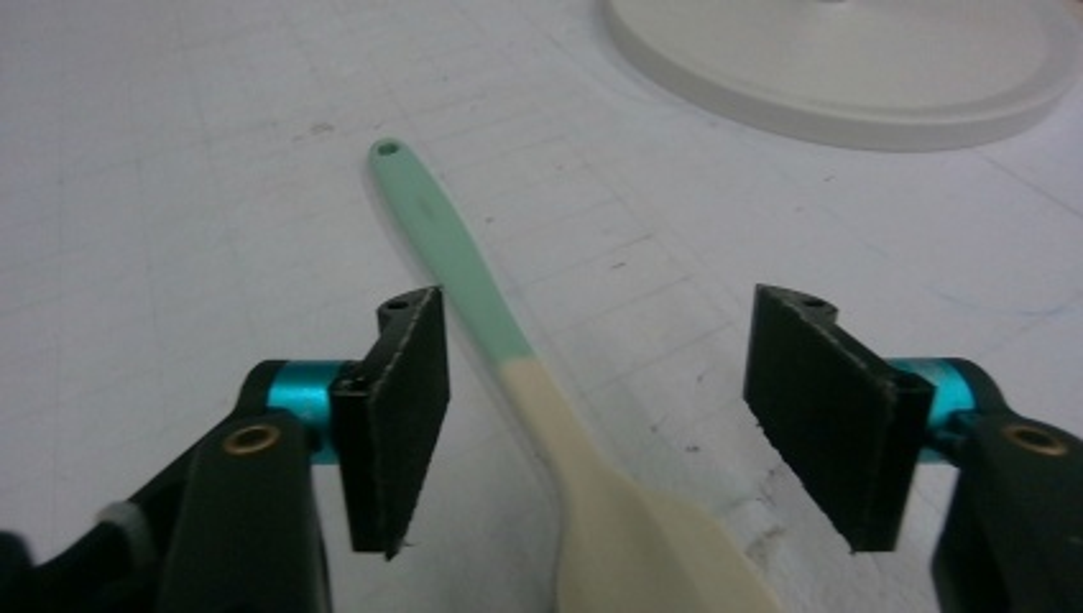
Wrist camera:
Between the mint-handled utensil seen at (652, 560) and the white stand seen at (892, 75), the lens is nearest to the mint-handled utensil.
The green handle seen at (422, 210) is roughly 0.6 in across.
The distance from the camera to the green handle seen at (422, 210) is 6.9 in.
